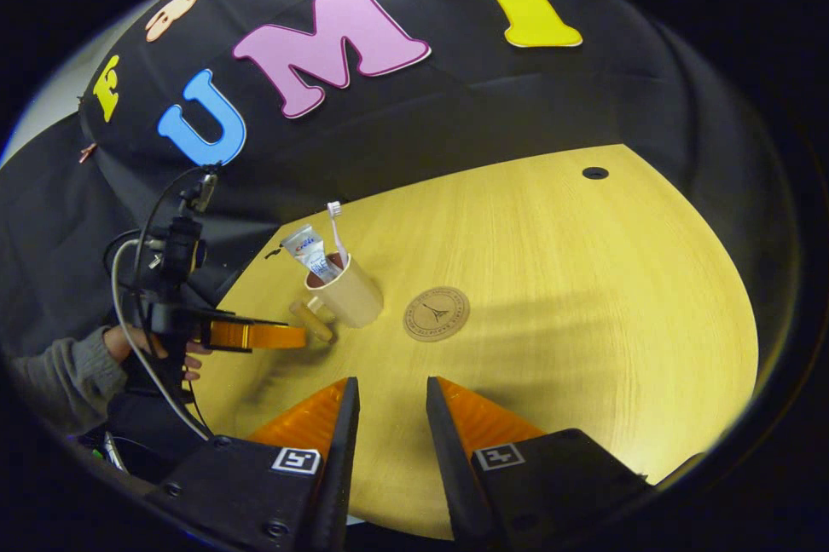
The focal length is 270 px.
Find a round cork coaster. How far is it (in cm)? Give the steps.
Pixel: (436, 313)
Edge pixels: (403, 325), (468, 303)
Size in the image = √((468 - 403)² + (325 - 303)²) = 69 px
Real size ≈ 8.7 cm
Depth = focal length · real size / size in the image = 270 · 8.7 / 69 = 34.0 cm
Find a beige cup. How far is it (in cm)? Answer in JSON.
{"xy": [349, 296], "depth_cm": 34.5}
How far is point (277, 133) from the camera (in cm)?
58.8
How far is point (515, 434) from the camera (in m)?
0.076
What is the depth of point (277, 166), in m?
0.688
